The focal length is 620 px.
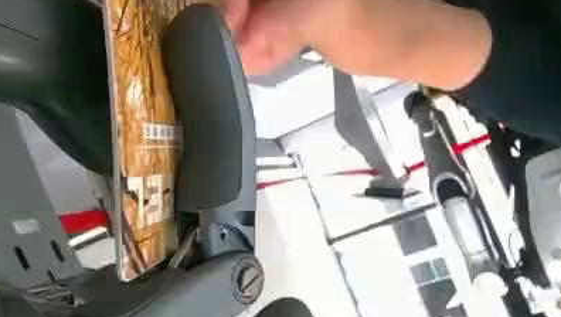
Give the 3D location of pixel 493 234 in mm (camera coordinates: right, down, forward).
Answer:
(602, 220, 1869)

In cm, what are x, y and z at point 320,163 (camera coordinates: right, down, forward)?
(31.7, 4.4, 528.9)

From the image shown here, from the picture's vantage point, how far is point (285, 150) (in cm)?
531.2

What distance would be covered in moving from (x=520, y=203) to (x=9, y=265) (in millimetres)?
1345

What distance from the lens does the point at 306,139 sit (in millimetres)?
5336

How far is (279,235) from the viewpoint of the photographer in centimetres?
503.8

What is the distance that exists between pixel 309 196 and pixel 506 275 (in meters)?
3.437

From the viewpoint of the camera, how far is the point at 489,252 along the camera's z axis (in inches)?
72.11

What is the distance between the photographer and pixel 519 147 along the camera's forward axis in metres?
1.808

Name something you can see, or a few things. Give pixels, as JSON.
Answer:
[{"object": "card", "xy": [142, 54]}]

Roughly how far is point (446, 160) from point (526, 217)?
0.271m

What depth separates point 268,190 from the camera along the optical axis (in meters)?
5.055

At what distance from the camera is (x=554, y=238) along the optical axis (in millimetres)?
1684

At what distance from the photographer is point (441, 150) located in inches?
75.63

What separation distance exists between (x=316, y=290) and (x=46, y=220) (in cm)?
409.3
